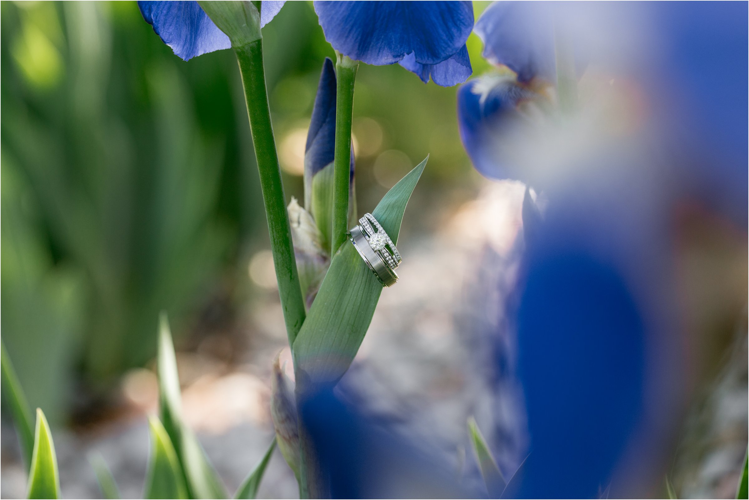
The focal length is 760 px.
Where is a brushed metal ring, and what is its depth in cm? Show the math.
Location: (372, 258)
Opposite edges: (351, 229), (392, 285)
Size in pixels = sqrt((392 - 351)^2 + (285 - 229)^2) = 69 px
Real size ≈ 2.0 cm
Distance from the camera = focal length * real size / size in pixels = 760 * 2.0 / 69 = 22.0 cm
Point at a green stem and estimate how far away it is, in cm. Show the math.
Location: (270, 184)
Opposite edges: (248, 45), (293, 344)
Size in pixels = sqrt((293 - 248)^2 + (344 - 45)^2) = 302 px
Real size ≈ 8.8 cm
Distance from the camera = focal length * real size / size in pixels = 760 * 8.8 / 302 = 22.1 cm
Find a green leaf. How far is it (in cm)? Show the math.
Location: (347, 298)
Opposite edges: (305, 381), (426, 159)
Size in pixels = sqrt((426 - 305)^2 + (381 - 159)^2) = 253 px
Real size ≈ 7.4 cm
Distance from the camera = focal length * real size / size in pixels = 760 * 7.4 / 253 = 22.2 cm
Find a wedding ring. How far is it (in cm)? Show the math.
Location: (376, 250)
Opposite edges: (359, 220), (395, 283)
Size in pixels = sqrt((395 - 359)^2 + (283 - 220)^2) = 73 px
Real size ≈ 2.1 cm
Distance from the camera = focal length * real size / size in pixels = 760 * 2.1 / 73 = 21.9 cm
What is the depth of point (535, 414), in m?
0.154
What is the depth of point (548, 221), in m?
0.146
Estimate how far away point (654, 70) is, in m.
0.161
